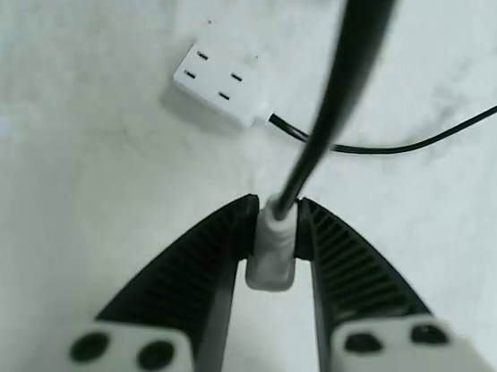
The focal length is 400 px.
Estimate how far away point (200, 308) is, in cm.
8.5
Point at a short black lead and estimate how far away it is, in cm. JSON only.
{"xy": [393, 150], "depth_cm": 22.1}
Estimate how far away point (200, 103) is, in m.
0.228
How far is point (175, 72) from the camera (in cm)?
23.0
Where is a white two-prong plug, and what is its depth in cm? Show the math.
Location: (269, 259)
Edge pixels: (255, 241), (294, 249)
Apparent span = √((294 − 255)² + (249 − 241)²) = 40 px
True span ≈ 1.2 cm
Distance = focal length × true span / apparent span = 400 × 1.2 / 40 = 12.0 cm
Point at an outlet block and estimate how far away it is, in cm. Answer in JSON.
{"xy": [219, 80], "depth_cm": 22.9}
